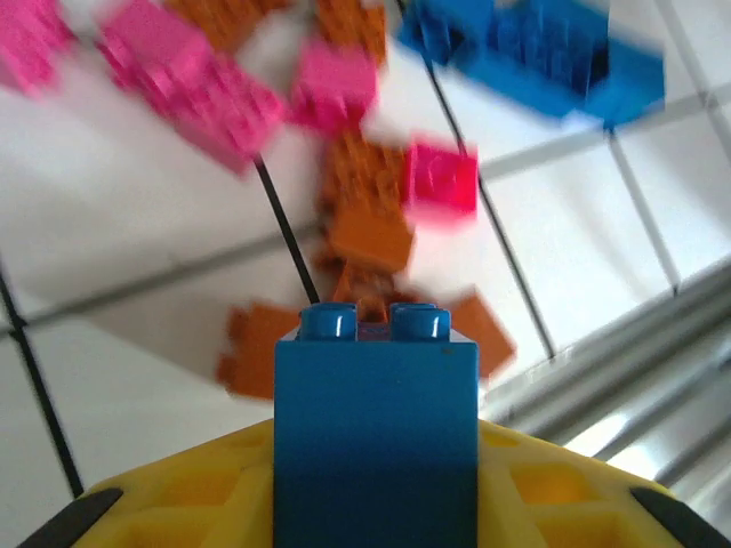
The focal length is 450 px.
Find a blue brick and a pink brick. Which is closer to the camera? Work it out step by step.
Blue brick: pixel (377, 405), depth ≈ 6.8 cm
Pink brick: pixel (232, 114), depth ≈ 16.9 cm
Depths: 6.8 < 16.9
Closer: blue brick
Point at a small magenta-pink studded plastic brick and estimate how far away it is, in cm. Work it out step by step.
Pixel: (336, 86)
Edge pixels: (324, 132), (345, 47)
Apparent size = √((345 − 324)² + (132 − 47)²) = 88 px
Real size ≈ 3.4 cm
Depth = focal length × real size ÷ apparent size = 450 × 3.4 ÷ 88 = 17.4 cm
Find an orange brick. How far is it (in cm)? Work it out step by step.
Pixel: (473, 319)
Edge pixels: (460, 300), (500, 366)
Apparent size = √((500 − 460)² + (366 − 300)²) = 77 px
Real size ≈ 3.0 cm
Depth = focal length × real size ÷ apparent size = 450 × 3.0 ÷ 77 = 17.5 cm
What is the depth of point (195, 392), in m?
0.166
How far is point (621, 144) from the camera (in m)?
0.262
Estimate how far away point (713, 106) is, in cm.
29.6
